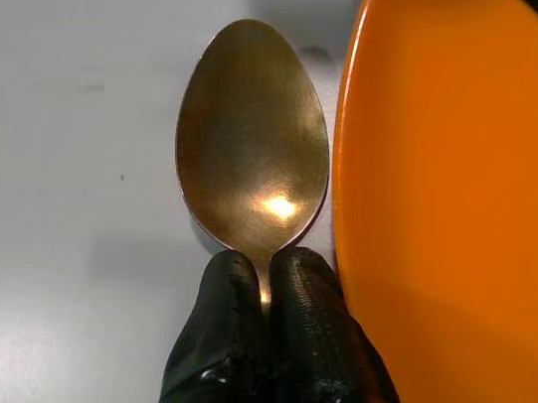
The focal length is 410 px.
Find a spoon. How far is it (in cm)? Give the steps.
Pixel: (253, 146)
Endpoints: (177, 165), (328, 165)
Apparent size = 328 - 177 = 151 px
Physical size ≈ 3.9 cm
Depth = focal length × physical size / apparent size = 410 × 3.9 / 151 = 10.6 cm
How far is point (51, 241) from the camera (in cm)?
11.0
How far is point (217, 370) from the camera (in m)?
0.062
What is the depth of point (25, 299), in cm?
10.1
